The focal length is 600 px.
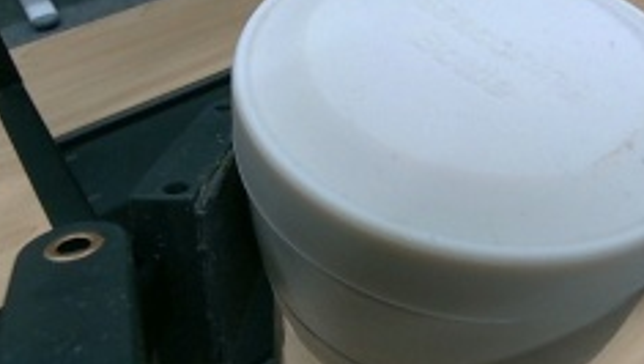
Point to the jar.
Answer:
(478, 130)

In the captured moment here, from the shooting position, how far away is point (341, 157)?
0.063 metres

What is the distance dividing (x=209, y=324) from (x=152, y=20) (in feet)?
1.469

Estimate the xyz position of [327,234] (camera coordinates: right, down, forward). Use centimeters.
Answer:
(0.1, 0.5, 6.2)

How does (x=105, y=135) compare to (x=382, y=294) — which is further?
(x=105, y=135)

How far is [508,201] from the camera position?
0.059 metres

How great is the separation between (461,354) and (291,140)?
0.031m

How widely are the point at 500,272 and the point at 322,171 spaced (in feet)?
0.067

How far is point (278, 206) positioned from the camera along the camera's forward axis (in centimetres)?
6.7

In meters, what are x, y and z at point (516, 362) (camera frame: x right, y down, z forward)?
(0.023, 0.021, 0.069)

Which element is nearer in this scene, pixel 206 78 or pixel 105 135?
pixel 105 135

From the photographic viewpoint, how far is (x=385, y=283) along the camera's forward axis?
62 millimetres

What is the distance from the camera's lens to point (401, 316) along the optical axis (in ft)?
0.213

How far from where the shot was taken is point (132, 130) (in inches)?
14.76

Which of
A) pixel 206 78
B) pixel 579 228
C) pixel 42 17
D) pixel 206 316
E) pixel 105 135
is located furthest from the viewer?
pixel 42 17

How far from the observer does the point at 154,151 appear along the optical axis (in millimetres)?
360

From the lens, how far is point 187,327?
0.273 feet
